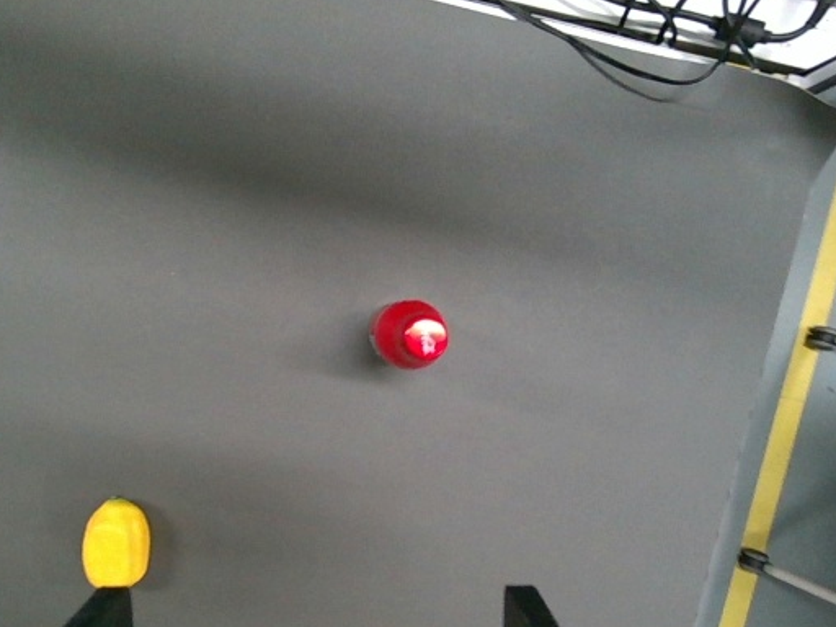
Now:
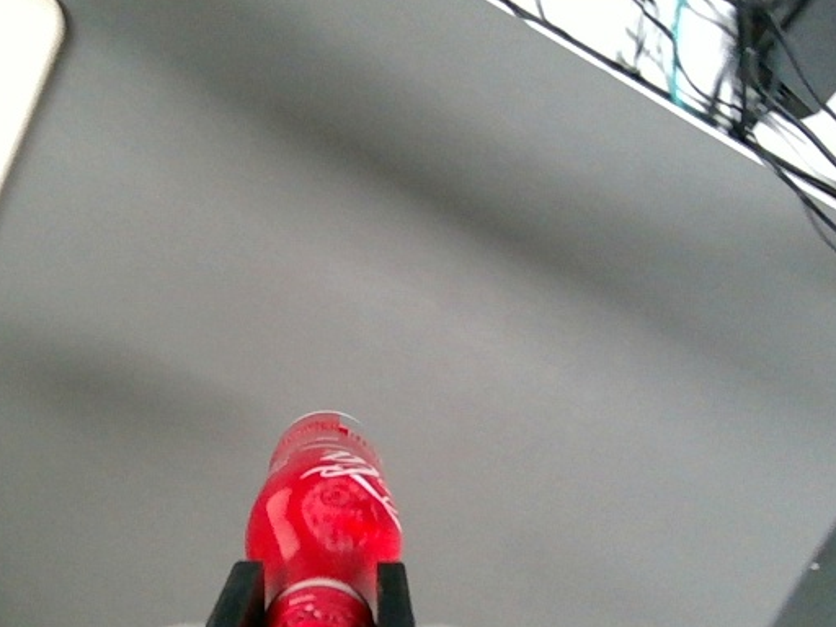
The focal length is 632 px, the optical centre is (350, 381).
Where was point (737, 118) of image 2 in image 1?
out of view
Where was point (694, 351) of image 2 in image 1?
[501, 251]
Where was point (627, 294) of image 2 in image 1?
[397, 205]
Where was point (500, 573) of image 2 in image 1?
[348, 571]
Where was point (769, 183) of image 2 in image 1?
[533, 38]
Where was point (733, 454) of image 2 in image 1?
[592, 362]
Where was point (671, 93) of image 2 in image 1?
out of view
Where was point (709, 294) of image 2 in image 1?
[497, 181]
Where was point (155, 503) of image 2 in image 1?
out of view
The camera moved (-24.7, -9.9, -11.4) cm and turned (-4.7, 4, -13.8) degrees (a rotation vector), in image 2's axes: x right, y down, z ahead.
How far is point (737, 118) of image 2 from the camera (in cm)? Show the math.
Match in image 1: out of view, so can't triangulate
Depth ≈ 63.6 cm
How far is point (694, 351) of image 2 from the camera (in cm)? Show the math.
Match in image 1: (501, 251)
Lens distortion: small
With the camera's turn undone = (501, 251) rotated by (4.7, -4, 13.8) degrees = (490, 234)
Parallax in x = 490 - 694 = -204 px
Pixels from centre = 490 - 350 = 140 px
Depth = (focal length × move right - pixels from centre × move ahead) / parallax = (632 × (-24.7) - 140 × (-11.4)) / (-204) = (-15610.4 - (-1596)) / (-204) = -14014.4 / (-204) = 68.7 cm
